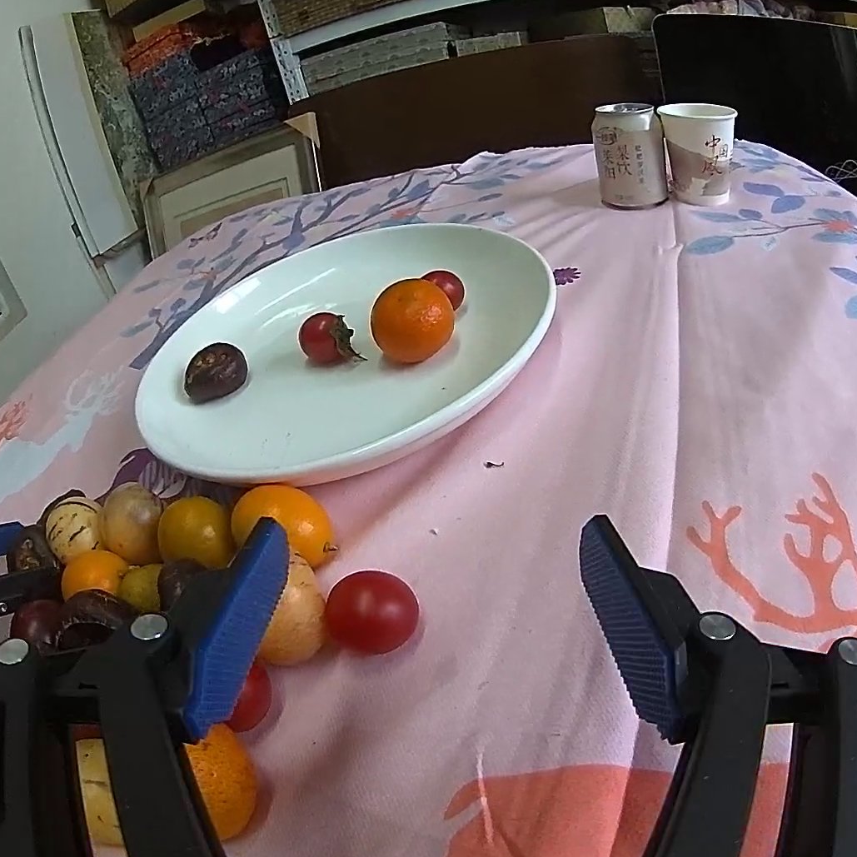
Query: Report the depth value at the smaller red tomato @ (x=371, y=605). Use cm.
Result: Somewhere near 15.2 centimeters.
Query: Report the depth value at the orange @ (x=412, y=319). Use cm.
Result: Somewhere near 26.0 centimeters.
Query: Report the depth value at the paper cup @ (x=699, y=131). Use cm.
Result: Somewhere near 34.1 centimeters.
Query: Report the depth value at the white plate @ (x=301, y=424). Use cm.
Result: Somewhere near 26.4 centimeters.
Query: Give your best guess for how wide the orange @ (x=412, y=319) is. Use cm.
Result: 4.4 centimeters or so.
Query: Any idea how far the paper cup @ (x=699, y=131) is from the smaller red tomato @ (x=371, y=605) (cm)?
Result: Around 41.4 centimeters.
